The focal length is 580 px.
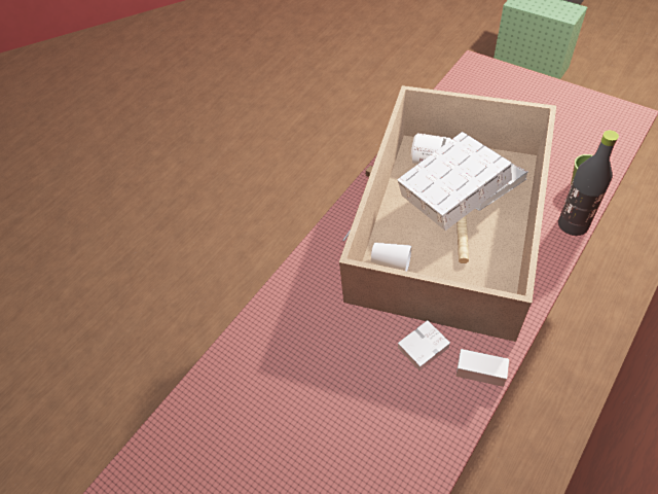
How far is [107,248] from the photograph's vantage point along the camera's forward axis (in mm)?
2497

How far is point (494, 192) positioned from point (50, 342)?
176.2 cm

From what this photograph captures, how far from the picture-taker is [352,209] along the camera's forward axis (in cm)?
156.3

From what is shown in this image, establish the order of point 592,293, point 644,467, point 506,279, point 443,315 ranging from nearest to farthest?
point 644,467 → point 443,315 → point 506,279 → point 592,293

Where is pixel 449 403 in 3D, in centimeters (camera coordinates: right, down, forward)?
(25.4, 33.0, 123.0)

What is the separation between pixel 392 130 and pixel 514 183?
34.5cm

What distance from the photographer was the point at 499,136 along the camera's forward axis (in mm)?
1609

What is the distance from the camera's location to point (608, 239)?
91.88 inches

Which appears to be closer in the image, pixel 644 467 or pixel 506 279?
pixel 644 467

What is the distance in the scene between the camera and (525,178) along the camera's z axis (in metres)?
1.543

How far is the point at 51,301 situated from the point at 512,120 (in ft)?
6.188

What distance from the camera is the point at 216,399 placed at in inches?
50.11

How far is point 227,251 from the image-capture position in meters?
2.439

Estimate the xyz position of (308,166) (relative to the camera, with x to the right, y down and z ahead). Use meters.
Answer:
(-0.094, -0.374, 2.696)

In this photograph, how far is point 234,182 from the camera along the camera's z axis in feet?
8.759

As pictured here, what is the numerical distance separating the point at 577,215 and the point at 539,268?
6.03 inches
